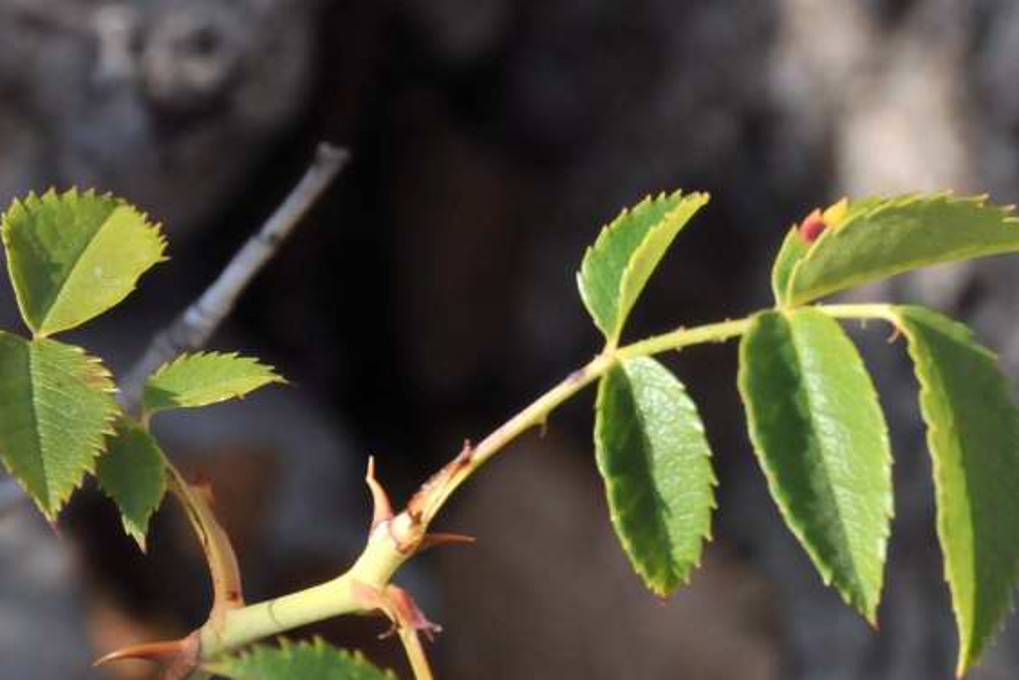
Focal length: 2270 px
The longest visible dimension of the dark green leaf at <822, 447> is 0.8 in.
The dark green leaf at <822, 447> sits 5.8 in from the camera.
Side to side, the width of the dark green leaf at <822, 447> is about 0.3 in.
